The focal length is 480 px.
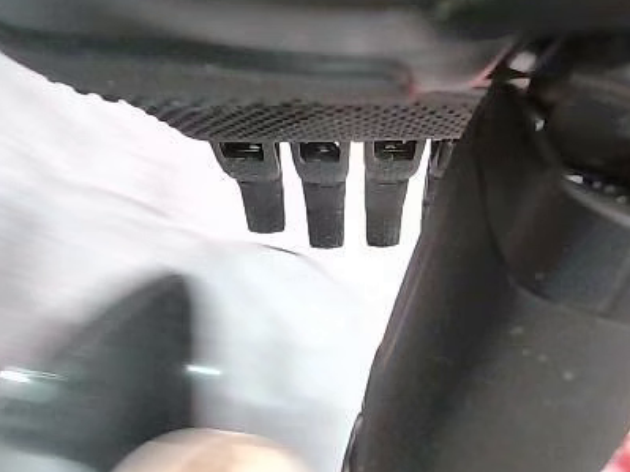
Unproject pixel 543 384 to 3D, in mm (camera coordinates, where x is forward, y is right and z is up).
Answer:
(55, 28, -18)

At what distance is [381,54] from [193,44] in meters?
0.02

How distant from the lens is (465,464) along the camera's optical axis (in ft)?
0.21

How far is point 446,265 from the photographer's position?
60 mm

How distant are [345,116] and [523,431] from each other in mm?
58

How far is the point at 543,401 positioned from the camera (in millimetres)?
56

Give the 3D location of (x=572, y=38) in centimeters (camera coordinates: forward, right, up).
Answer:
(5.0, 2.7, 2.0)

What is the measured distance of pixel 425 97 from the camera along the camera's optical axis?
0.237 feet

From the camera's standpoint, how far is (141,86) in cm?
6.6

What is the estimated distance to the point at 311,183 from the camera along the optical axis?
0.16m

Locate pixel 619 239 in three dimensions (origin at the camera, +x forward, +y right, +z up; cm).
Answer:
(4.5, 3.0, 0.0)

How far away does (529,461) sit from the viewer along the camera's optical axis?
62 mm

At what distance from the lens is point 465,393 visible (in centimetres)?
5.8

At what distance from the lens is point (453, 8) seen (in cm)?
4.8

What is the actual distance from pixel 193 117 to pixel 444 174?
49 mm

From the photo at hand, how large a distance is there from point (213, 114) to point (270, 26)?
1.60 inches
